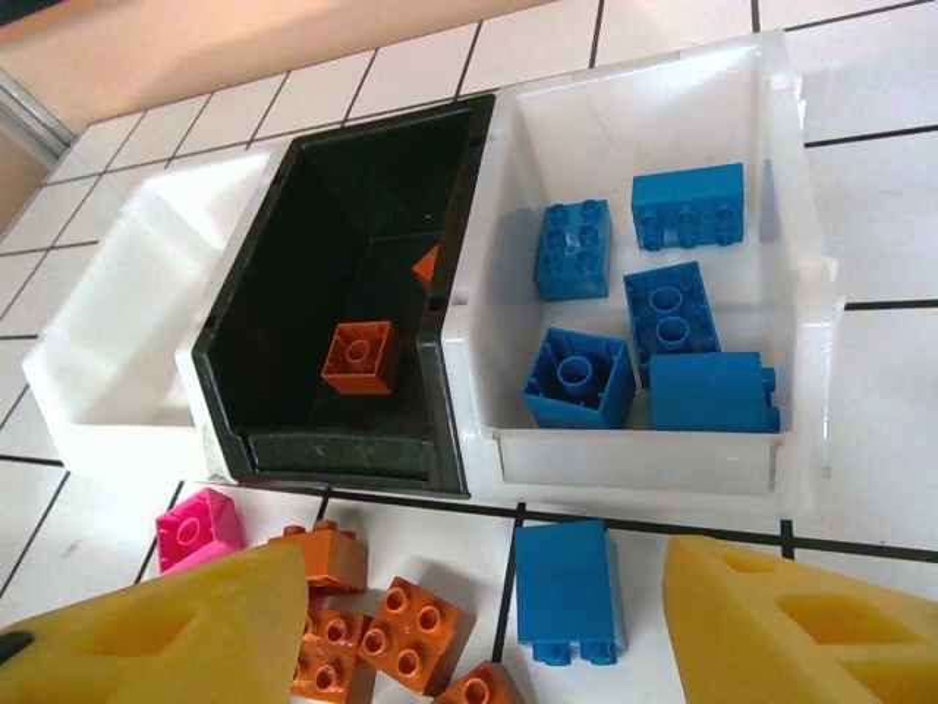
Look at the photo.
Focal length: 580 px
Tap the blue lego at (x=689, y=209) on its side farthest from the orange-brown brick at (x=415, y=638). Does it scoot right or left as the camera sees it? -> Left.
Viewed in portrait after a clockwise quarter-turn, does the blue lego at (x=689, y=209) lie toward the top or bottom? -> Bottom.
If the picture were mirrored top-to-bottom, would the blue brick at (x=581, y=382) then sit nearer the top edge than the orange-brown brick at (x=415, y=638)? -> No.
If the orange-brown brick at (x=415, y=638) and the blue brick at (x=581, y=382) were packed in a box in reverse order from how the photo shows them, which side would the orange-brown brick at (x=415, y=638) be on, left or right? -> Right.
